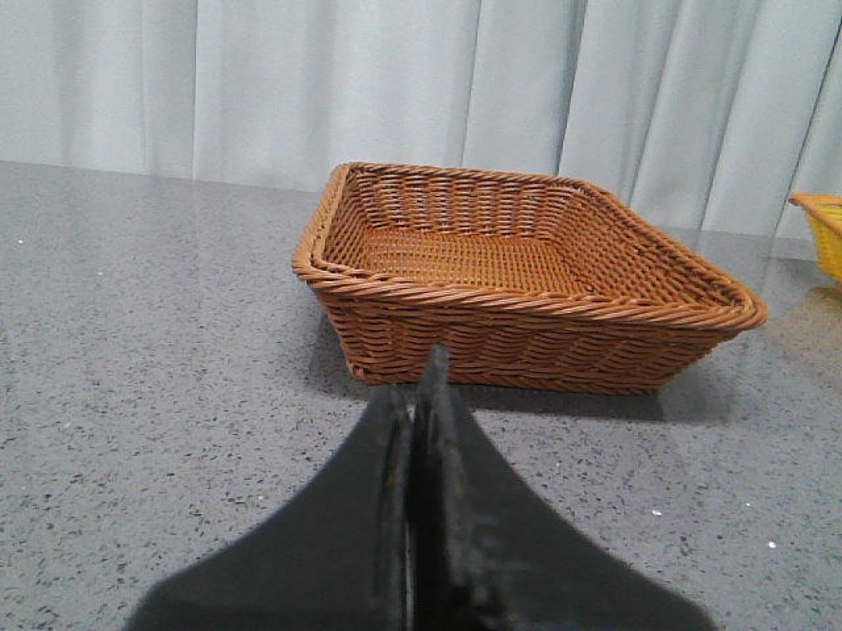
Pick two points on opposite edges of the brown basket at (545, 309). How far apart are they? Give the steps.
True size ~ 23.6 cm
Edge pixels: (295, 270), (747, 288)
Size in the image = sqrt((747 - 295)**2 + (288 - 270)**2) = 452 px
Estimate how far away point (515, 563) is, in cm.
6.4
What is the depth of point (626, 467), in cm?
29.6
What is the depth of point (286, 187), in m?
0.783
